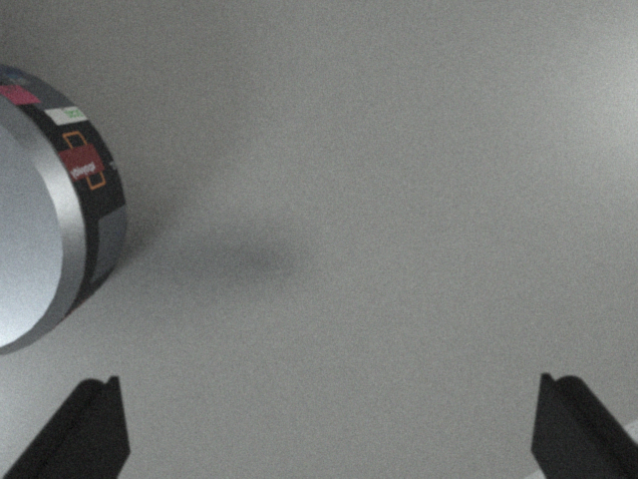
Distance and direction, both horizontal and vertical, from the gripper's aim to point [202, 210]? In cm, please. 4.1 centimetres to the left and 1.6 centimetres up.
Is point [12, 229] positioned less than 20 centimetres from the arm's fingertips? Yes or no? Yes.
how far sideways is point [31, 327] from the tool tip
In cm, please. Should be 8.3 centimetres to the left.
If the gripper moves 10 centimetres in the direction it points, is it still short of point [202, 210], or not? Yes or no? No.
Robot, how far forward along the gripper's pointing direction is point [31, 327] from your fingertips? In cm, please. About 4.9 centimetres, forward only.
